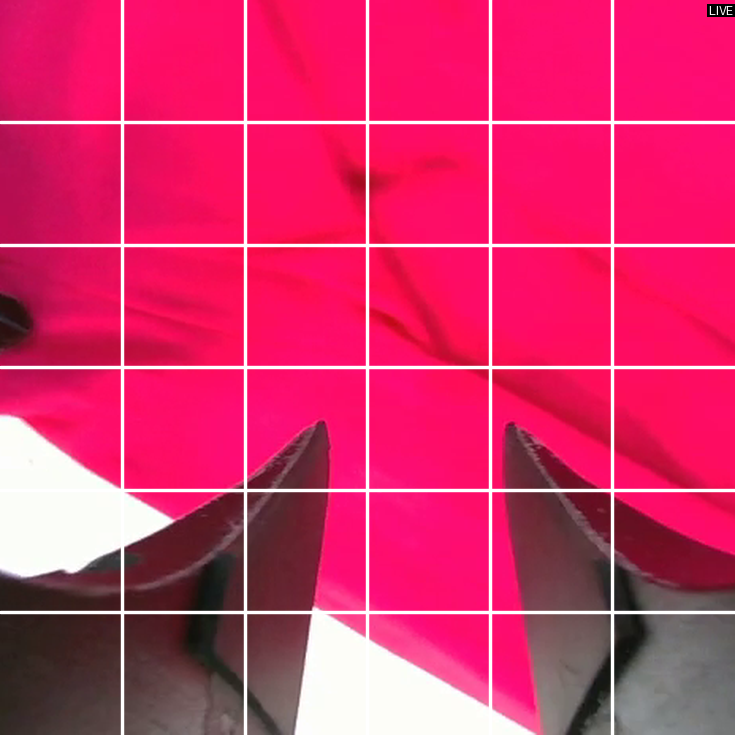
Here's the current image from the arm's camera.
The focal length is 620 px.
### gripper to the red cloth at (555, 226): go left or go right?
Right.

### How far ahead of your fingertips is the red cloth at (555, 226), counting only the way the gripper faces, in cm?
7cm.

